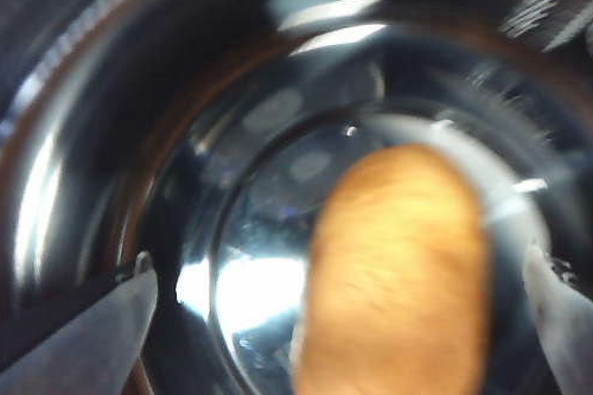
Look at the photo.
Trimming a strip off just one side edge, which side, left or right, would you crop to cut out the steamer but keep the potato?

Left.

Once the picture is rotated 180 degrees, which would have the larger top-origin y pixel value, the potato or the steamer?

The steamer.

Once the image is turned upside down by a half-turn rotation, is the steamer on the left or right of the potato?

Right.

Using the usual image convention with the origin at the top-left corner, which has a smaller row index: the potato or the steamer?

The steamer.

